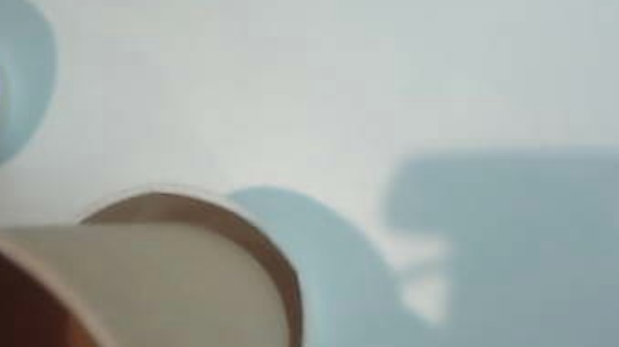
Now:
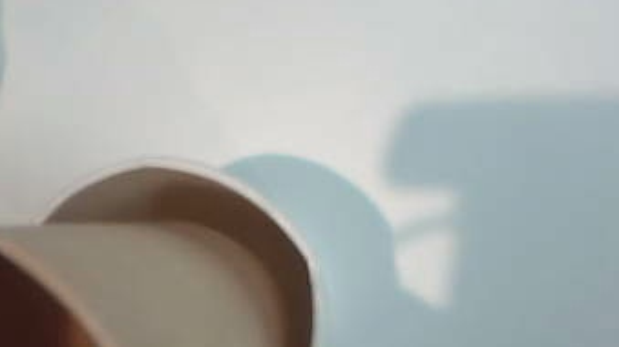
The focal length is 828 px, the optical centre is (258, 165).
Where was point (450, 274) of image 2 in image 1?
[432, 302]
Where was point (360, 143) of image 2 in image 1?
[351, 179]
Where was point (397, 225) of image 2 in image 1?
[384, 255]
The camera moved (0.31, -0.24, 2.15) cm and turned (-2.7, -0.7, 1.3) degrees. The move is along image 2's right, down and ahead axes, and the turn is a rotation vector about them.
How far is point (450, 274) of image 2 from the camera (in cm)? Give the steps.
Match in image 1: (432, 302)
Lens distortion: small
Corrected for the turn = (432, 302) rotated by (2.7, 0.7, -1.3) degrees = (444, 258)
Shift in y = 258 − 274 = -16 px
Pixels from centre = 258 − 165 = 93 px
Depth = (focal length × move down − pixels from centre × move ahead) ÷ shift = (828 × (-0.24) − 93 × 2.15) ÷ (-16) = (-198.72 − 199.95) ÷ (-16) = -398.67 ÷ (-16) = 24.9 cm
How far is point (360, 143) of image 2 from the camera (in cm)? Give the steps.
Match in image 1: (351, 179)
Lens distortion: small
Corrected for the turn = (351, 179) rotated by (2.7, 0.7, -1.3) degrees = (361, 138)
Shift in y = 138 − 143 = -5 px, too small to triangulate
Estimated depth ≈ 25.5 cm
